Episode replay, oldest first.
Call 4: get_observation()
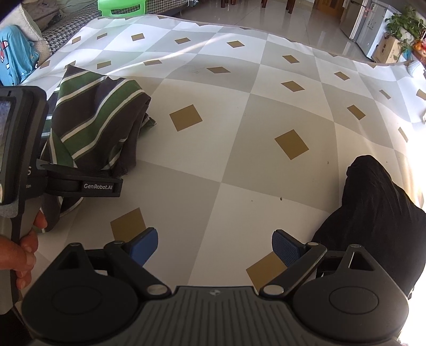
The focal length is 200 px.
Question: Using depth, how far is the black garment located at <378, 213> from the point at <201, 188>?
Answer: 23.6 centimetres

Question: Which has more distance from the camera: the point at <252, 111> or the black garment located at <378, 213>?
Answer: the point at <252, 111>

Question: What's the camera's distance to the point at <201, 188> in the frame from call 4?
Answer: 24.4 centimetres

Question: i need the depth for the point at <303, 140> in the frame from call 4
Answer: 28.3 centimetres

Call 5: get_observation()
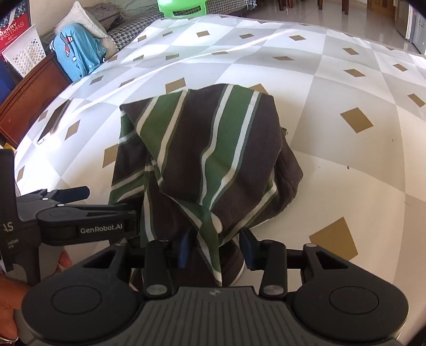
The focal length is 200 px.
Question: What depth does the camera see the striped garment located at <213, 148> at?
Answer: 17.9 centimetres

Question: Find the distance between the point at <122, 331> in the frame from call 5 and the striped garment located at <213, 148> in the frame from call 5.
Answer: 16.0 centimetres

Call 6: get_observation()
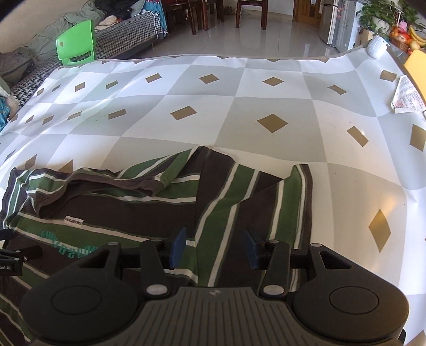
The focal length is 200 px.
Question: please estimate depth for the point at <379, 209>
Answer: 20.7 centimetres

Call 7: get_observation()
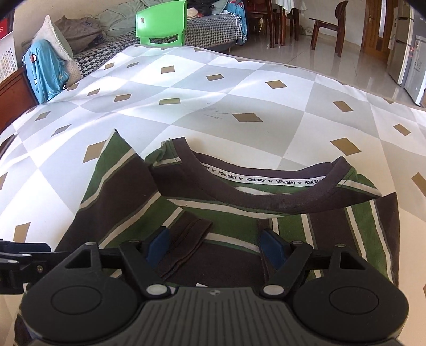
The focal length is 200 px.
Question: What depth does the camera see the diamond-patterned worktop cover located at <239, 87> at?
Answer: 41.6 centimetres

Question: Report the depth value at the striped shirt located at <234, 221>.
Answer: 16.6 centimetres

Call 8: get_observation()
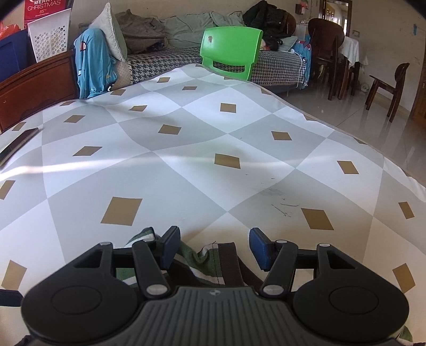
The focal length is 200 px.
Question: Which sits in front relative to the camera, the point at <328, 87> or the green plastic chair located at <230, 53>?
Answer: the green plastic chair located at <230, 53>

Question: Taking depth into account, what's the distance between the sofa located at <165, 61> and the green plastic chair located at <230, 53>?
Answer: 26.7 centimetres

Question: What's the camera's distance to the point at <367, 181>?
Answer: 30.9 centimetres

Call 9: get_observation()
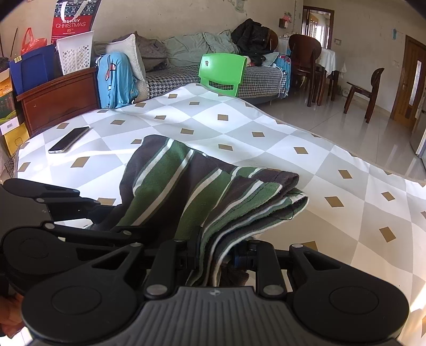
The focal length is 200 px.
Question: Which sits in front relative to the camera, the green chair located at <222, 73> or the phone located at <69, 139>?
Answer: the phone

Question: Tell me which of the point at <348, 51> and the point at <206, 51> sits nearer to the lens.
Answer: the point at <206, 51>

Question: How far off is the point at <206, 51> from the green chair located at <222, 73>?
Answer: 79.7 centimetres

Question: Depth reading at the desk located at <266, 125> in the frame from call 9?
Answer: 77.5 centimetres

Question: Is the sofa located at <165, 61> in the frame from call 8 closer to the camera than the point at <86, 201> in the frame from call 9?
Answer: nope

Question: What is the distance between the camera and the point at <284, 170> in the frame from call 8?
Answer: 33.2 centimetres

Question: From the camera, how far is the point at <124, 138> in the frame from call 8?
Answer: 36.2 centimetres

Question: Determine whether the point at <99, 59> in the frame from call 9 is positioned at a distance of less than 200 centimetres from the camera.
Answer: yep

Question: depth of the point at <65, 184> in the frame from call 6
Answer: 23.3 centimetres

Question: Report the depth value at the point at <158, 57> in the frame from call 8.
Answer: 67.2 centimetres

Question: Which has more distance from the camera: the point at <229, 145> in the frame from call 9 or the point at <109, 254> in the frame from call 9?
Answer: the point at <229, 145> in the frame from call 9

